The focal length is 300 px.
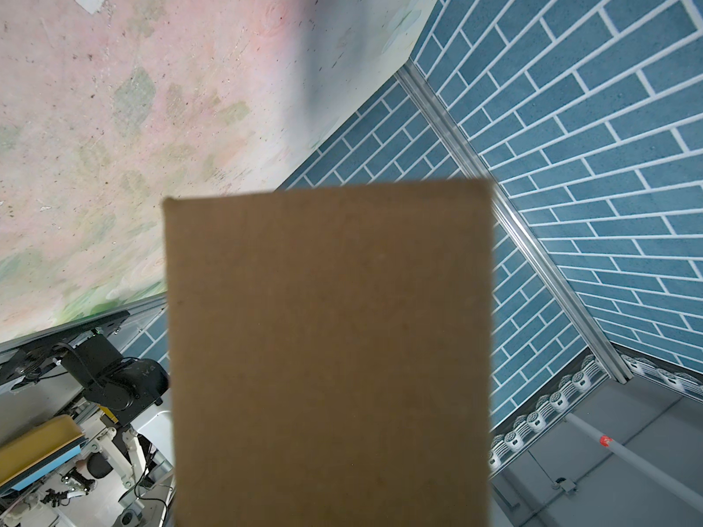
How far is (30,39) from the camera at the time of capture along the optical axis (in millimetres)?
124

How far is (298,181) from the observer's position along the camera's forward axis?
2.433 ft

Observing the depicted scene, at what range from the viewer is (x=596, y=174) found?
0.549m

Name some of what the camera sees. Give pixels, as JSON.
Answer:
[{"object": "box", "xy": [330, 356]}]

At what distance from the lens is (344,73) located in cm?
46.1

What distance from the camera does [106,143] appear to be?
19.7 cm

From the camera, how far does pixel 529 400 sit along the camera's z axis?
0.842 m

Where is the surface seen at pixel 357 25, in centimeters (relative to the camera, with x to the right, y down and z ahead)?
(0.3, -25.8, 37.1)

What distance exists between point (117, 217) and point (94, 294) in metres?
0.158

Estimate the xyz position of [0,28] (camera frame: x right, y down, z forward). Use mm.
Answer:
(-143, -90, 114)

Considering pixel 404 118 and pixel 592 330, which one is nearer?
pixel 404 118

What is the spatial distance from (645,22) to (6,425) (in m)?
1.078

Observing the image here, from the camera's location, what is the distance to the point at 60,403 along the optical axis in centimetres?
61.5

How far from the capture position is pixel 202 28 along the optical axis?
0.195 metres

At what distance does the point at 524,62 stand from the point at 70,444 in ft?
3.684

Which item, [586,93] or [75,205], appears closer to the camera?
[75,205]

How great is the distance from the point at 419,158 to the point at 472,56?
0.218 metres

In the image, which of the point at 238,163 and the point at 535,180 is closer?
the point at 238,163
